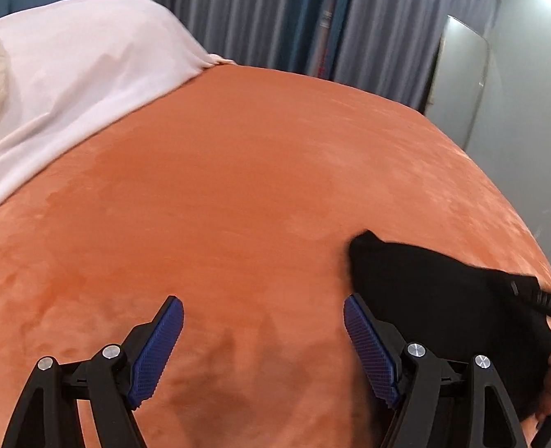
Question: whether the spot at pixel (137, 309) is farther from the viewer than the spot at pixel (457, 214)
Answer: no

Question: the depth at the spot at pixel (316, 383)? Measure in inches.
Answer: 6.1 inches

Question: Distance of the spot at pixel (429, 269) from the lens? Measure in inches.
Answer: 9.6 inches

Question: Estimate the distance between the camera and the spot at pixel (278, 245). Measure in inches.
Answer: 9.9 inches

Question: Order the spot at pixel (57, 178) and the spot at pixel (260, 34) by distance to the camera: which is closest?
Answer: the spot at pixel (57, 178)

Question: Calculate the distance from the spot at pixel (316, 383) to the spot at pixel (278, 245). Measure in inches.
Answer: 5.4 inches

